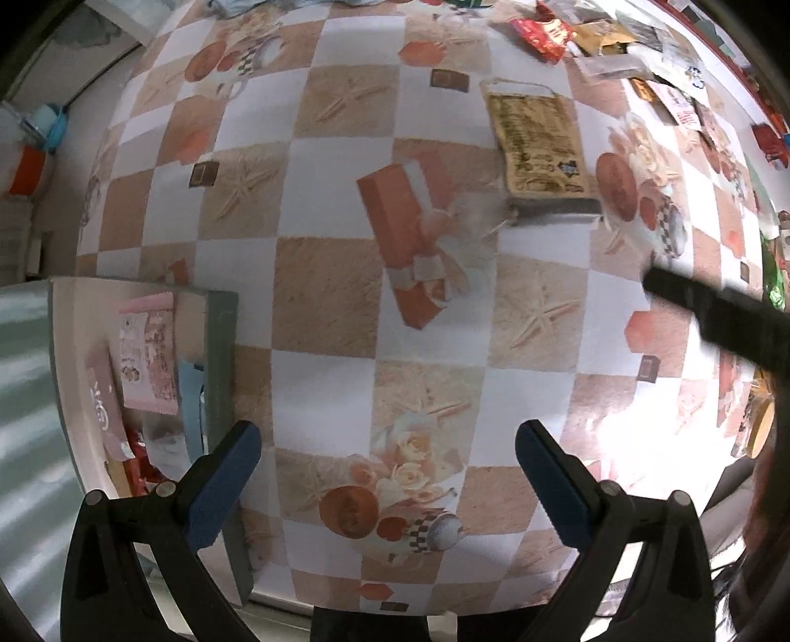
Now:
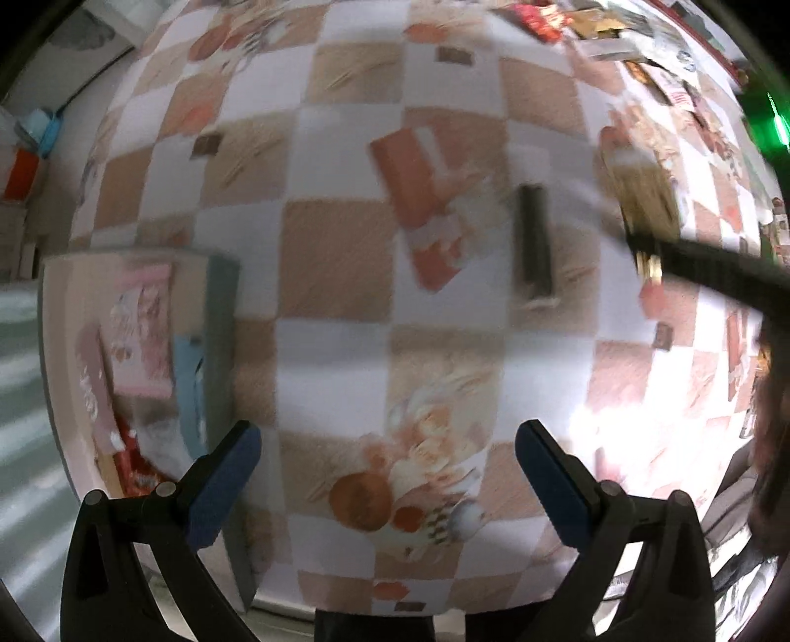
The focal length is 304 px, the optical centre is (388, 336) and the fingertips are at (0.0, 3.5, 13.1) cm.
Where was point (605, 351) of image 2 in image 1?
[586, 384]
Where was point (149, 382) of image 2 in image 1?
[156, 400]
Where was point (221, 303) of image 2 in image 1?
[221, 336]
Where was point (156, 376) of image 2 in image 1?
[163, 395]
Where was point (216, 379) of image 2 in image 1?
[218, 401]
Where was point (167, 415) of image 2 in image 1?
[173, 431]
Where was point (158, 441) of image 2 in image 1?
[165, 453]
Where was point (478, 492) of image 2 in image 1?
[456, 509]
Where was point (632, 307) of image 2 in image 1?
[616, 342]
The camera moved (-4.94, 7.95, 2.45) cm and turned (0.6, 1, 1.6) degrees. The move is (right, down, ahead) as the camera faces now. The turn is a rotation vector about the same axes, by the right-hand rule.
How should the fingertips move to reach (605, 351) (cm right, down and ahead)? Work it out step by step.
In image 1: (586, 384)
Lens distortion: too large to triangulate
Estimated depth ≈ 19.9 cm
Right of the camera ≈ 17.5 cm
Down from the camera ≈ 1.2 cm
From the fingertips = (right, down, depth) - fingertips = (17.5, 1.2, 19.9) - (0.0, 3.5, 13.1) = (17.5, -2.3, 6.8) cm
Between the fingers? no
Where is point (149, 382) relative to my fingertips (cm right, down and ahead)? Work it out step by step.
In image 1: (156, 400)
Lens distortion: too large to triangulate
Estimated depth ≈ 17.9 cm
Right of the camera ≈ -18.4 cm
Down from the camera ≈ 3.6 cm
From the fingertips = (right, down, depth) - fingertips = (-18.4, 3.6, 17.9) - (0.0, 3.5, 13.1) = (-18.4, 0.1, 4.8) cm
Between the fingers? no
